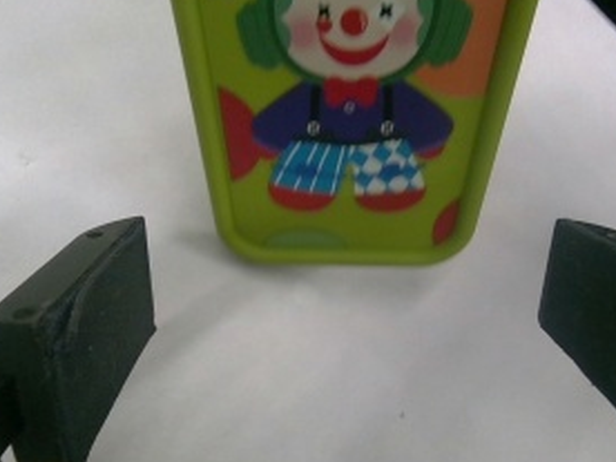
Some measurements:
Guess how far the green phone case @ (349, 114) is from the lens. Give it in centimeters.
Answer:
11.5 centimeters
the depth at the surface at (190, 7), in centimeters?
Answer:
9.9 centimeters
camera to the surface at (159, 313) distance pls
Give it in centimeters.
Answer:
14.0 centimeters
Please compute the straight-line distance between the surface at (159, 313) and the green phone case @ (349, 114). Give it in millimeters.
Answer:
78 millimeters
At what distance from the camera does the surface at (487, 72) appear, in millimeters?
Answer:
108 millimeters
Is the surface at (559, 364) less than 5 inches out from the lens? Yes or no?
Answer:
no
